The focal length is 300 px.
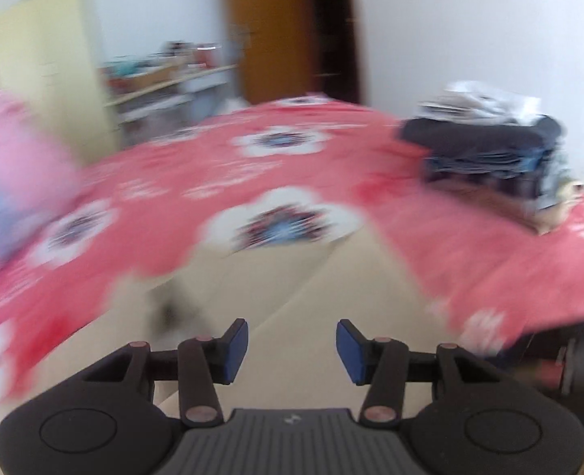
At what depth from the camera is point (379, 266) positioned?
0.325 m

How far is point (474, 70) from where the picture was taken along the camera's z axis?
114.8cm

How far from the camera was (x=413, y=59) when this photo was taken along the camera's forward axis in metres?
1.441

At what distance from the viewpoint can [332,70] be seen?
8.906 feet

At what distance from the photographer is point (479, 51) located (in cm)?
106.8

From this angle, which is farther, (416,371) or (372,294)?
(372,294)

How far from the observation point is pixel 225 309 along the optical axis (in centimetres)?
32.6

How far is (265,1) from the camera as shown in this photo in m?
1.816

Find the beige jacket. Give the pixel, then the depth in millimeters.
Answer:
(309, 294), 318 millimeters

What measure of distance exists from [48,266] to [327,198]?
57.1 cm

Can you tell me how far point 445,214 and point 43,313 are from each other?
67.4 cm

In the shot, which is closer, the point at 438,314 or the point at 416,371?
the point at 416,371

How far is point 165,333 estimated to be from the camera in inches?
12.14

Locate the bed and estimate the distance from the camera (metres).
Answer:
[471, 237], 0.380 metres

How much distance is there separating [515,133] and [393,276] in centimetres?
26.7

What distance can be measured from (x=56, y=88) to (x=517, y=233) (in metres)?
2.264

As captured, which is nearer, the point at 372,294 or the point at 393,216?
the point at 372,294

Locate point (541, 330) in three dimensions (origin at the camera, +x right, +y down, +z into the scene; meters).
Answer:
(0.270, 0.094, 0.233)

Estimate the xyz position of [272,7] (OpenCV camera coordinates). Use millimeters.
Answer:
(-150, -1833, 1891)
